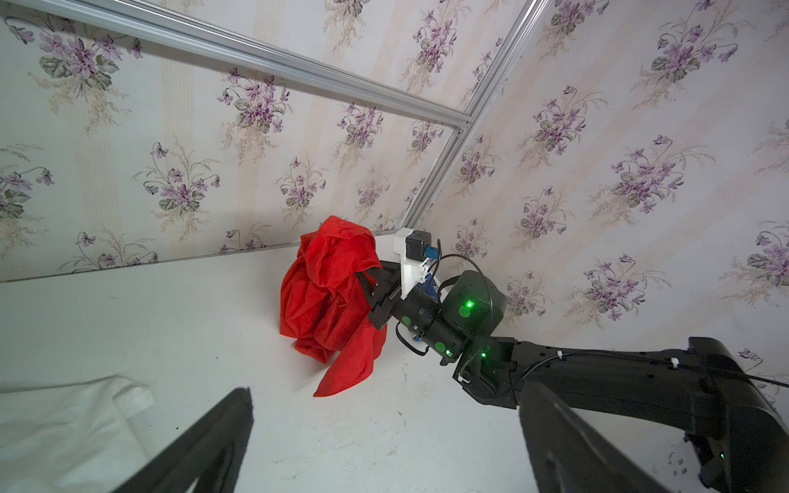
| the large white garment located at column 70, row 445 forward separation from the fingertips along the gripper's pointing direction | 115mm |
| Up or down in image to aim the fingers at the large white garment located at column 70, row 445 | down |
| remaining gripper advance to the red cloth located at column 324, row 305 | 301mm |
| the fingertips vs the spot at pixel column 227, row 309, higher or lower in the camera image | lower |
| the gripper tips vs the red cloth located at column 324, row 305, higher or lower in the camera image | lower |
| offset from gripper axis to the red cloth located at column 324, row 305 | left by 101mm, down by 200mm |
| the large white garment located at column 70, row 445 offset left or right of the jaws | left by 337mm |
